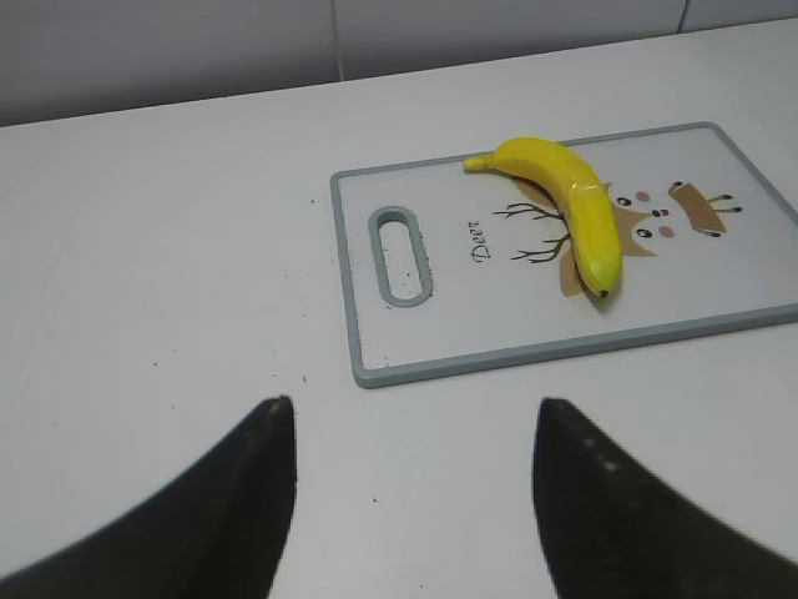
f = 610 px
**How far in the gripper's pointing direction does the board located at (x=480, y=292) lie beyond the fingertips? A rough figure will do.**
0.32m

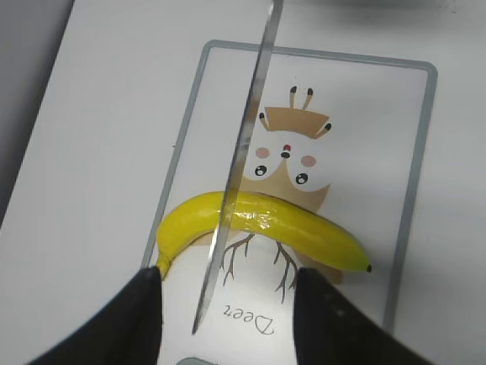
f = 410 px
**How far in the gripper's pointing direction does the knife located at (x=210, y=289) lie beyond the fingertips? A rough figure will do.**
0.22m

